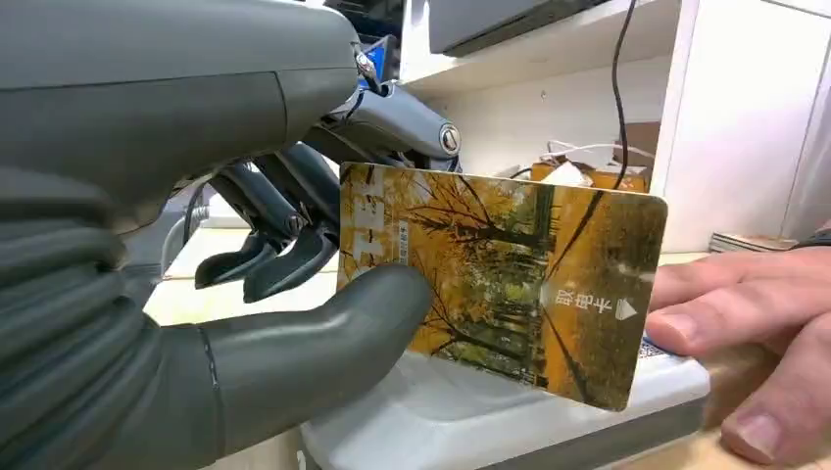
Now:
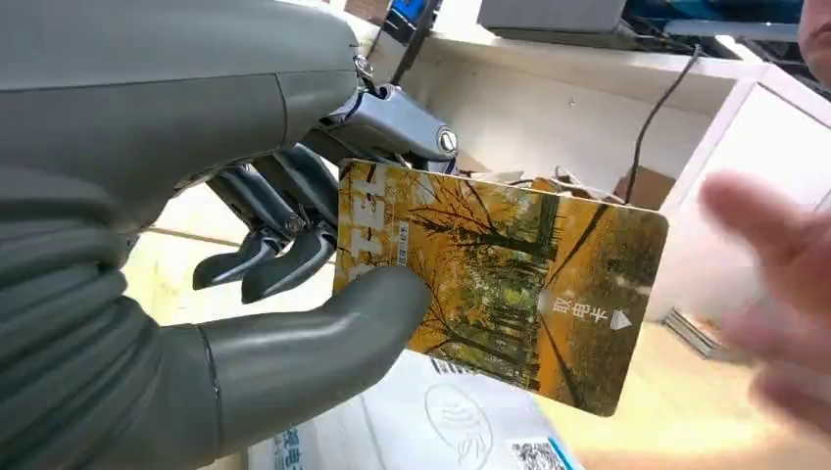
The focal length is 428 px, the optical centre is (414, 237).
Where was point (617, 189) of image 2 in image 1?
[614, 152]
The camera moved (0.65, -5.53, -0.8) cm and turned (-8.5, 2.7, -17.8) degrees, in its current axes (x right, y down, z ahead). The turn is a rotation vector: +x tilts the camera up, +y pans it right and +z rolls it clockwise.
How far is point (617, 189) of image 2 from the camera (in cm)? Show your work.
Match in image 1: (614, 152)
Lens distortion: small
Without the rotation = (614, 152) rotated by (8.5, -2.7, 17.8) degrees = (622, 151)
Parallax in y = 151 - 189 = -38 px
Pixels from centre = 151 - 237 = -86 px
Depth = (focal length × move down - pixels from centre × move ahead) / parallax = (428 × (-5.53) - (-86) × (-0.8)) / (-38) = (-2366.84 - 68.8) / (-38) = -2435.64 / (-38) = 64.1 cm
